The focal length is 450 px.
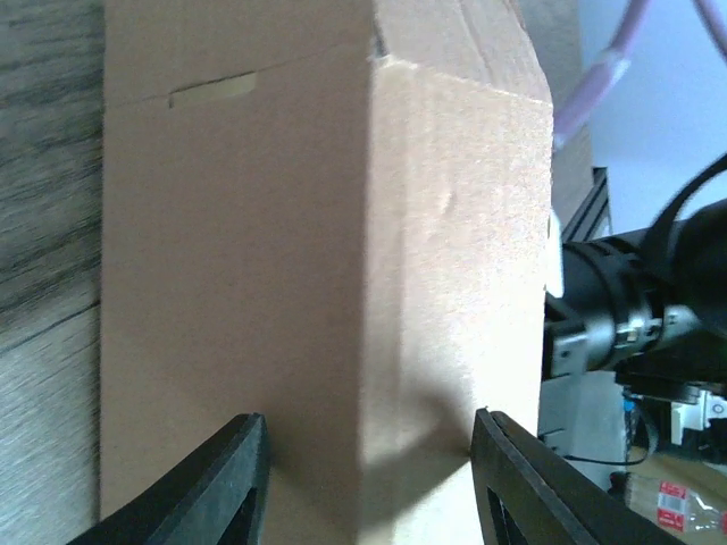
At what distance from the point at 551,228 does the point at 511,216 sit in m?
0.071

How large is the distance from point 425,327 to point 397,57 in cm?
4.8

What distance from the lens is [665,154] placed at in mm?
564

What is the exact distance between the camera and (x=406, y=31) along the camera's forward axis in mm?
79

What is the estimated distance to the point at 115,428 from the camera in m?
0.129

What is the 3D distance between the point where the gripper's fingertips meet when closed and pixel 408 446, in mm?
15

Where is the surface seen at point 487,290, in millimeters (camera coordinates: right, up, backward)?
(26, -3, -96)

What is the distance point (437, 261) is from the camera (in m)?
0.086

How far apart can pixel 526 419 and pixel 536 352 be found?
16mm

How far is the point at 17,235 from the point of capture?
0.121m

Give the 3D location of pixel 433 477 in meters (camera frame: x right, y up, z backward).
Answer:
(0.013, -0.040, -0.087)

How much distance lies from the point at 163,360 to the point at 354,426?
2.41 inches

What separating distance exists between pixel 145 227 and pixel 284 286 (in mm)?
52

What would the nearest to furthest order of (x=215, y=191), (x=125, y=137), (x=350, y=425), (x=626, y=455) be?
(x=350, y=425) → (x=215, y=191) → (x=125, y=137) → (x=626, y=455)

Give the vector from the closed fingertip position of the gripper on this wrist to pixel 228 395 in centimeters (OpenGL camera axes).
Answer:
(-3.1, 0.9, -0.2)

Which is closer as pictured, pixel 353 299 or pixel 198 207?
pixel 353 299

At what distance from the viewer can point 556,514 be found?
5.5 cm

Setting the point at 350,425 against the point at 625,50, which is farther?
the point at 625,50

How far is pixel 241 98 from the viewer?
94 millimetres

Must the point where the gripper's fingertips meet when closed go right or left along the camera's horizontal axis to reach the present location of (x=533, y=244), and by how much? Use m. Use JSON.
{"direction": "right", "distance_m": 0.038}

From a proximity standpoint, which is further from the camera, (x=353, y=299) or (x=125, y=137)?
(x=125, y=137)

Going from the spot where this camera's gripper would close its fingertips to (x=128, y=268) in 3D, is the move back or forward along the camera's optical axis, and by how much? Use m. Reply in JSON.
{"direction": "forward", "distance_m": 0.026}

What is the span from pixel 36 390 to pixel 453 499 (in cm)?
11.8

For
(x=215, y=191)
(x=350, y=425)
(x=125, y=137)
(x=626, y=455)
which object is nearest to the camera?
(x=350, y=425)

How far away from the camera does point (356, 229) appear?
79 millimetres

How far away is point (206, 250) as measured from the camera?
0.101 m

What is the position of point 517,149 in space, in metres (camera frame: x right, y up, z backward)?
(0.033, 0.028, -0.098)
